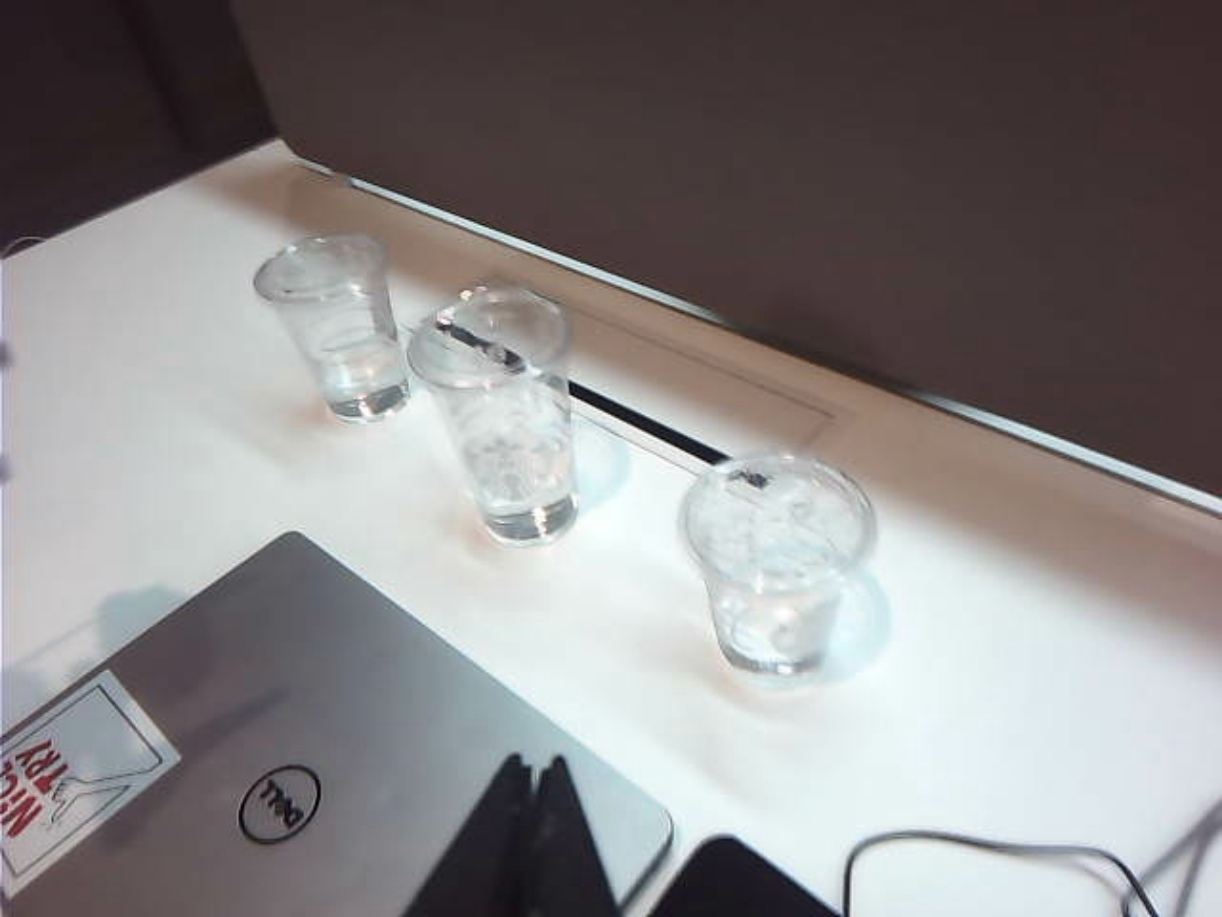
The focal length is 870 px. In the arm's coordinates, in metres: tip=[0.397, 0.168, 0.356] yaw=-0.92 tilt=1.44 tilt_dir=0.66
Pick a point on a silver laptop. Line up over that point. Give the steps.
Silver laptop: pixel (316, 749)
Going straight down, the gripper lands: below the image
Error right in the image ≈ -0.175 m
Error up in the image ≈ 0.200 m
Image right, in the arm's axes = (cos(yaw), sin(yaw)) = (cos(-0.92), sin(-0.92)) = (0.606, -0.796)
Image up, in the arm's axes = (-sin(yaw), cos(yaw)) = (0.796, 0.606)
Move = error right × image right + error up × image up = -0.175 × (0.606, -0.796) + 0.200 × (0.796, 0.606) = (0.053, 0.261) m
Target = tip + move = (0.397, 0.168) + (0.053, 0.261) = (0.450, 0.429) m
Distance to move = √(0.053² + 0.261²) = 0.266 m
Lined up to begin with (within 0.02 m)? 0.266 ≥ 0.02, so no
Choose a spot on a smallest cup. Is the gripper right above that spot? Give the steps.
Smallest cup: pixel (778, 526)
Going straight down, the gripper lands: below the image
Error right in the image ≈ 0.065 m
Error up in the image ≈ 0.257 m
Image right, in the arm's axes = (cos(yaw), sin(yaw)) = (cos(-0.92), sin(-0.92)) = (0.606, -0.796)
Image up, in the arm's axes = (-sin(yaw), cos(yaw)) = (0.796, 0.606)
Move = error right × image right + error up × image up = 0.065 × (0.606, -0.796) + 0.257 × (0.796, 0.606) = (0.244, 0.104) m
Target = tip + move = (0.397, 0.168) + (0.244, 0.104) = (0.641, 0.272) m
Distance to move = √(0.244² + 0.104²) = 0.265 m
Lined up (within 0.02 m)? 0.265 ≥ 0.02, so no
